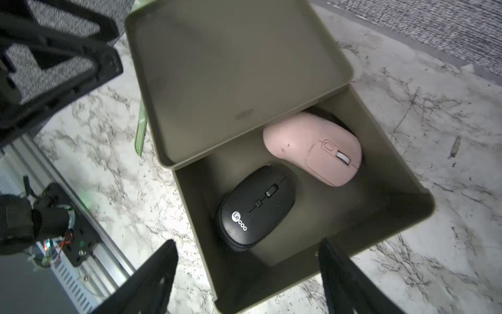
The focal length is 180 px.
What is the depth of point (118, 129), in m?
0.439
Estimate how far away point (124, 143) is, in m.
0.426
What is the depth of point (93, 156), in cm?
43.0
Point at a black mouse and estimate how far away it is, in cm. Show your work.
Pixel: (258, 203)
Edges: (222, 236), (288, 178)
Size in pixels = √((288 - 222)² + (236 - 178)²) = 88 px
True size ≈ 9.0 cm
Distance from the camera = focal length · true size / size in pixels = 180 · 9.0 / 88 = 18.4 cm
